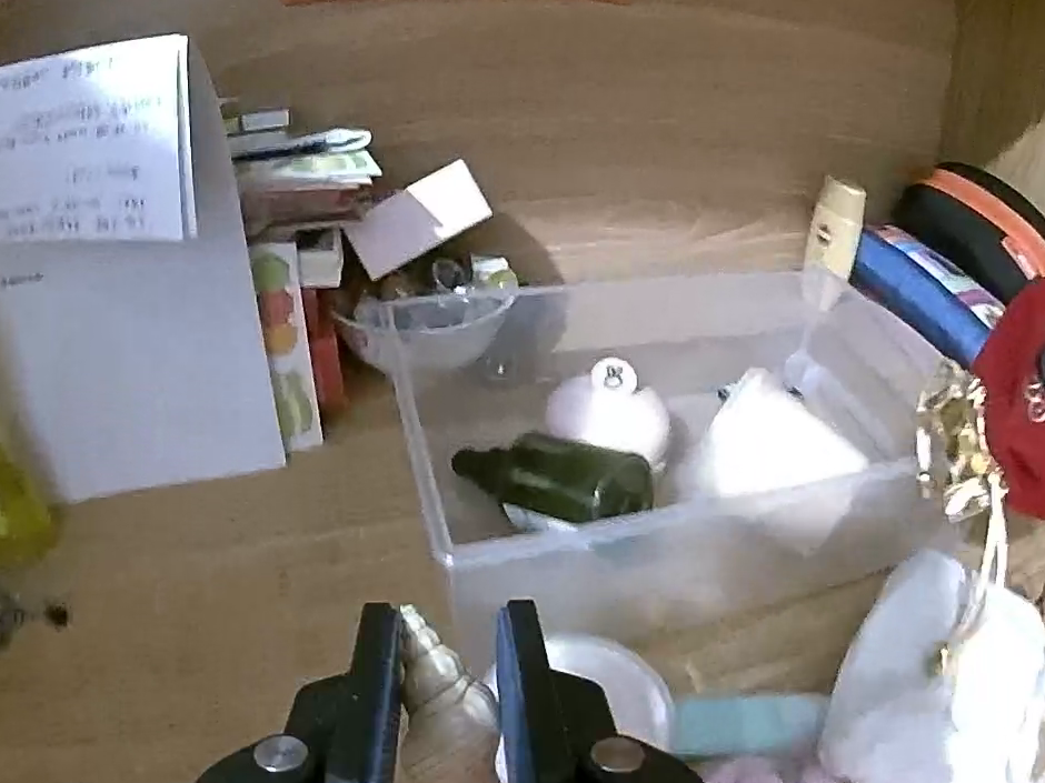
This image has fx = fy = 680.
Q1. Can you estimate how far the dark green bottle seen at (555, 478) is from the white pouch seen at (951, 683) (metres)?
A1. 0.175 metres

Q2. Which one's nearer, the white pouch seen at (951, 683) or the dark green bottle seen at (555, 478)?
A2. the white pouch

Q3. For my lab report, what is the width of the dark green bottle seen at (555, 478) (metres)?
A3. 0.035 metres

